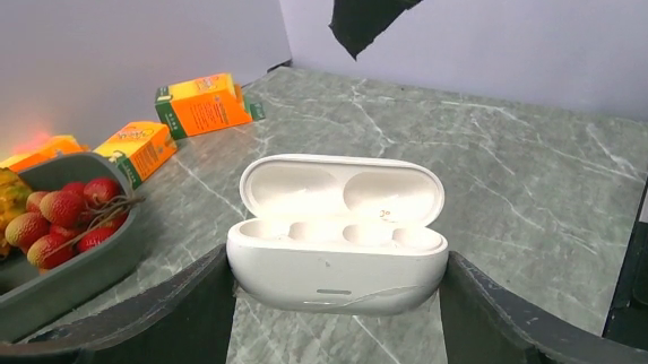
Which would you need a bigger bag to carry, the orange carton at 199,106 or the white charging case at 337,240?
the orange carton
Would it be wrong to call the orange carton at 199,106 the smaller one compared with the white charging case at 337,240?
yes
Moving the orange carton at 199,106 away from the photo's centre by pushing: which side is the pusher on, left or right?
right
